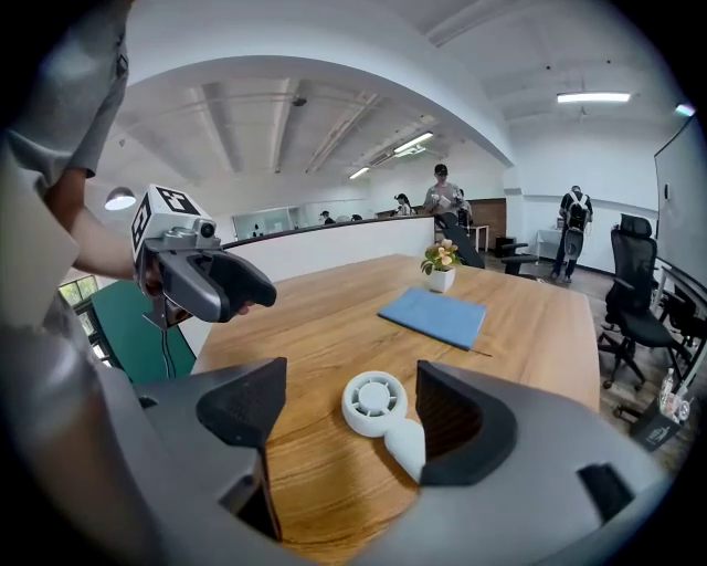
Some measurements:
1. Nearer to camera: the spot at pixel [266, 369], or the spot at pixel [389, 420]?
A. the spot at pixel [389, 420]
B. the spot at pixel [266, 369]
B.
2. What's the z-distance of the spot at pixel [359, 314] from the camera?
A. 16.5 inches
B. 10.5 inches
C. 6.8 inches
A.
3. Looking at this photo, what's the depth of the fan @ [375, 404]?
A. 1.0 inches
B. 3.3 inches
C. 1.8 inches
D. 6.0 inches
D.
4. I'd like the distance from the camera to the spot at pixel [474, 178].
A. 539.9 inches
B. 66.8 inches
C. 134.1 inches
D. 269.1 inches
C.
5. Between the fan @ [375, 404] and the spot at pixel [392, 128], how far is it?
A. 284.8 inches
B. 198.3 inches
B.
